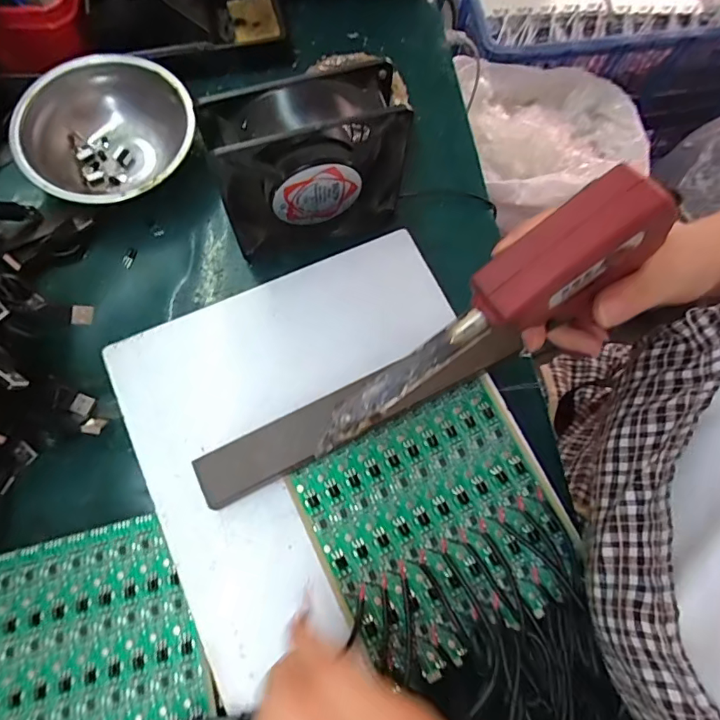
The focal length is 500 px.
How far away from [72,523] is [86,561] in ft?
0.122

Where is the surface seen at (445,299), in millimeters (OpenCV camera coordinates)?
(58, -41, 338)

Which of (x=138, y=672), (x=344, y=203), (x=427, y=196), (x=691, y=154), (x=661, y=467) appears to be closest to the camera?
(x=661, y=467)

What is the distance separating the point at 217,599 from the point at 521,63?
3.382 ft

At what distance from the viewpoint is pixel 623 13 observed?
3.562 ft

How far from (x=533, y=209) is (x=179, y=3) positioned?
0.592 meters

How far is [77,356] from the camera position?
0.349 metres

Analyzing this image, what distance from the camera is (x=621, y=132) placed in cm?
91.3

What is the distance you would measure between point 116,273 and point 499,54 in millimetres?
856

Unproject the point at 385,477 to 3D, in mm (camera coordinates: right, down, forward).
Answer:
(15, 71, 302)

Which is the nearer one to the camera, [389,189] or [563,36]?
[389,189]

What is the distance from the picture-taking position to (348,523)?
294mm

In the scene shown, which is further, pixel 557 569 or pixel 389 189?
pixel 389 189

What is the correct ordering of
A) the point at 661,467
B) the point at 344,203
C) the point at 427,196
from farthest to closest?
the point at 427,196 > the point at 344,203 > the point at 661,467

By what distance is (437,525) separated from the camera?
0.967ft

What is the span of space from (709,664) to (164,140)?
46.0 centimetres

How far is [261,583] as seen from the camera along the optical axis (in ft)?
0.934

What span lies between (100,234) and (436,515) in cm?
31.3

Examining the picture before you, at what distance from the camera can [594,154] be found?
2.972ft

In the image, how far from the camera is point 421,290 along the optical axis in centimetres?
34.3

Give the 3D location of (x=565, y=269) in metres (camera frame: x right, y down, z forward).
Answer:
(0.081, -0.036, 0.197)

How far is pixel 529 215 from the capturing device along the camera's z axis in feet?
2.641

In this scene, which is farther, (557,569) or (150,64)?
(150,64)
